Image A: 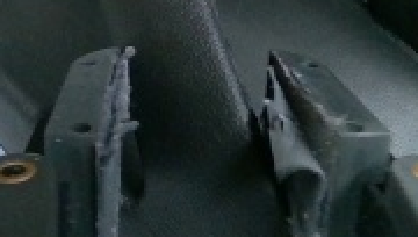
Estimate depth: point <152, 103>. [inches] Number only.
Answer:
3.8
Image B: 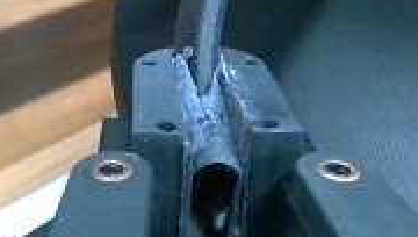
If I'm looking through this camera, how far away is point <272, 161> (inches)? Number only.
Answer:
3.2
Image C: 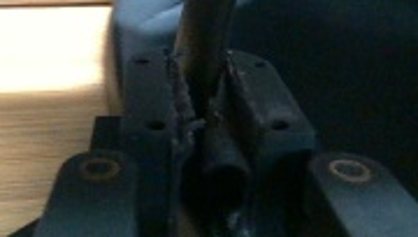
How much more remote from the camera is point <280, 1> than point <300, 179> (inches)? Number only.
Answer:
5.5
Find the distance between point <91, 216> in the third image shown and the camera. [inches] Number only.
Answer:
2.5
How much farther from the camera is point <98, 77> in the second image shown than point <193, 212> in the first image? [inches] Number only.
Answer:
11.2
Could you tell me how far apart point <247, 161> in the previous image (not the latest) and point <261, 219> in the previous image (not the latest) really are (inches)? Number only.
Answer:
0.4
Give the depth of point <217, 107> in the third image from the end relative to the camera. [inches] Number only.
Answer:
3.8
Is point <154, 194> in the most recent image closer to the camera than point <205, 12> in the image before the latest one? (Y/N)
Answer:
Y.
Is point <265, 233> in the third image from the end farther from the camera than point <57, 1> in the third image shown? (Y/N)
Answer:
N.
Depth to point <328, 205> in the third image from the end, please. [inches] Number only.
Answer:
3.1
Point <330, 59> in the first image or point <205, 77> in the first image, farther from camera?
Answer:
point <330, 59> in the first image
